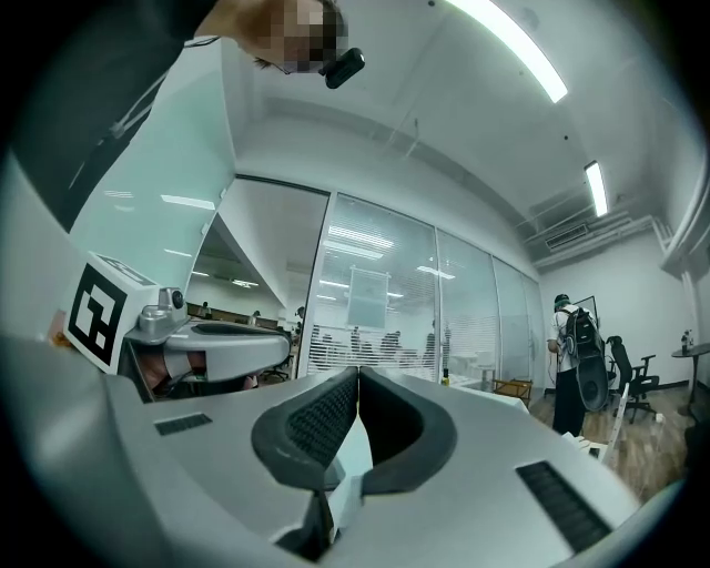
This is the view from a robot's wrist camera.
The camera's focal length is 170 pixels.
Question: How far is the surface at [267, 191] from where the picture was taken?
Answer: 168.9 centimetres.

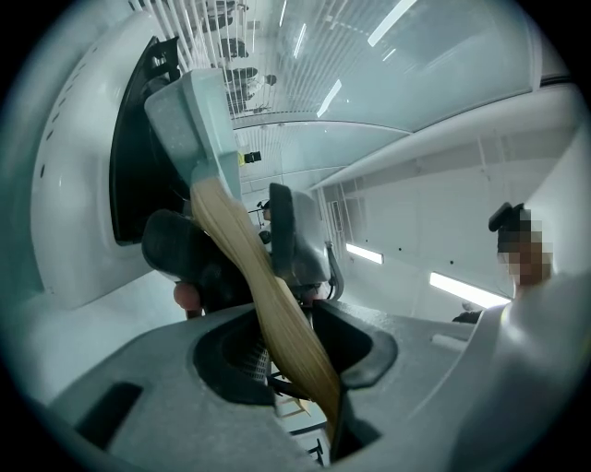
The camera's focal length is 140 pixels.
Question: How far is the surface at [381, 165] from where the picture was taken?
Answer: 203.9 centimetres.

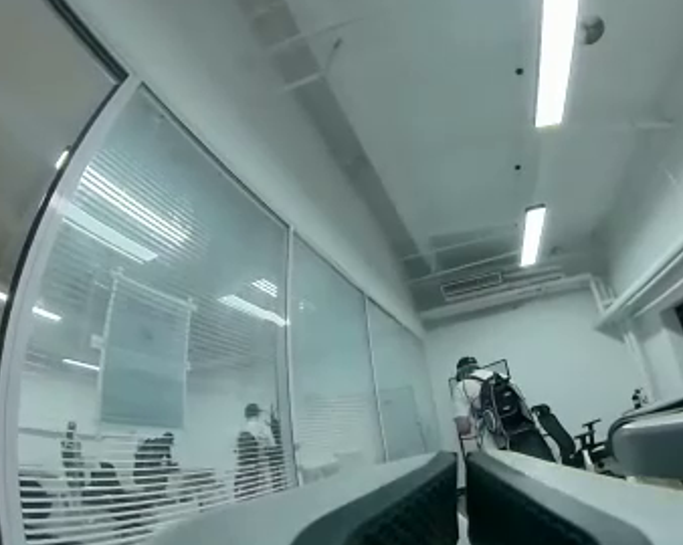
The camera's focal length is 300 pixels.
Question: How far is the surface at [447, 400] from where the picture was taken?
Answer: 385.1 centimetres.

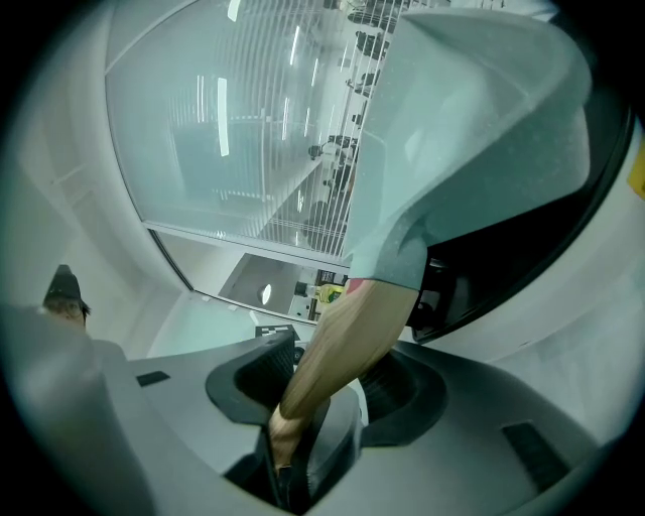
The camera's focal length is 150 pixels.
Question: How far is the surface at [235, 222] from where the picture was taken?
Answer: 68.5 centimetres.

